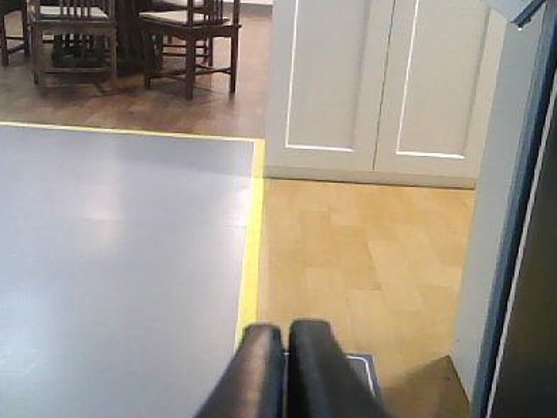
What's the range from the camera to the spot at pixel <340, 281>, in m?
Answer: 2.42
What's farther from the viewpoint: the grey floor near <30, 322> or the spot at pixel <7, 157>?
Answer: spot at pixel <7, 157>
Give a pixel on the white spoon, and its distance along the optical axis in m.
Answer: not in frame
